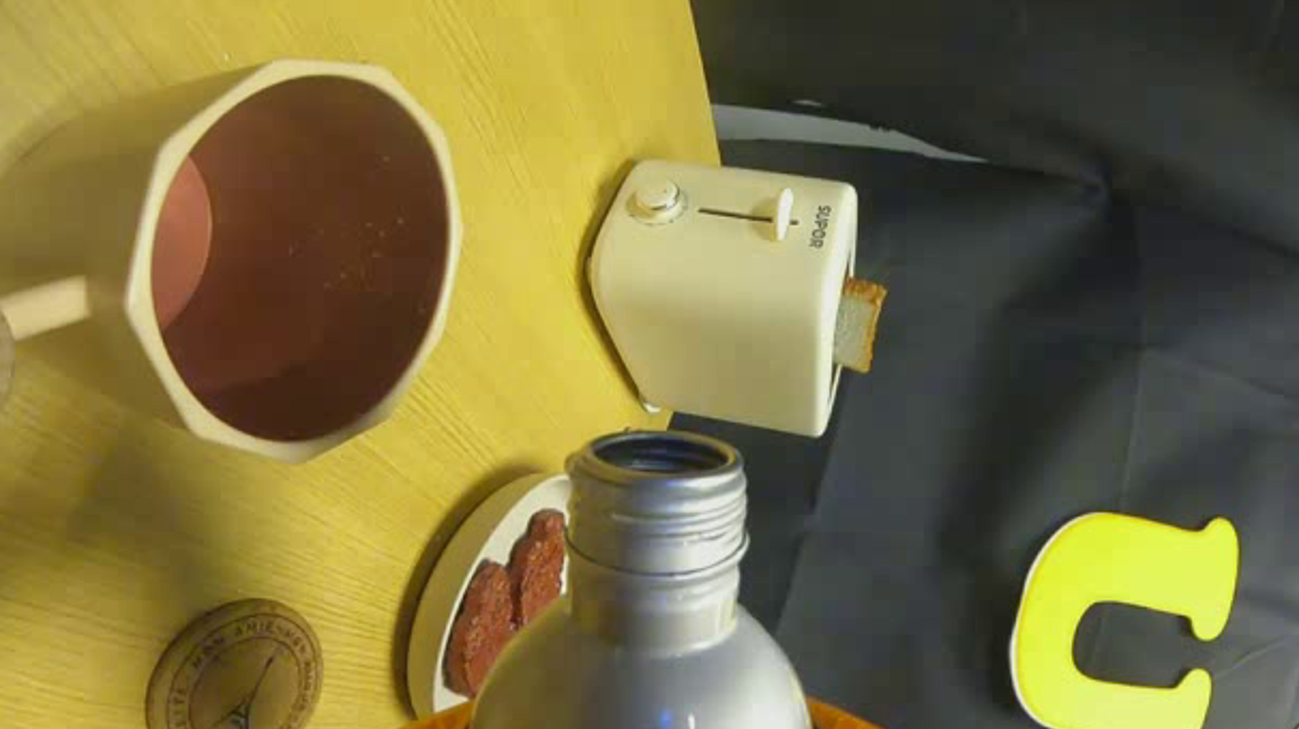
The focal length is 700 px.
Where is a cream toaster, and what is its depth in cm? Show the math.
Location: (723, 294)
Edges: (589, 277), (839, 310)
Span in the image = sqrt((839 - 589)**2 + (310 - 277)**2) = 252 px
Real span ~ 15.6 cm
Depth = focal length * real span / span in the image = 700 * 15.6 / 252 = 43.3 cm
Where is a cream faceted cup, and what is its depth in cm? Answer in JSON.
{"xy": [305, 258], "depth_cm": 15.4}
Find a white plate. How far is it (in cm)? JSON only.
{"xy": [451, 577], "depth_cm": 33.1}
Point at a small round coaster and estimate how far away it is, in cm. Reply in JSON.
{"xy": [234, 687], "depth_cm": 21.7}
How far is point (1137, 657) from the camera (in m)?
0.610
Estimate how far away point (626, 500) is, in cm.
9.9
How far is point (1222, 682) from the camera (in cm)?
57.5
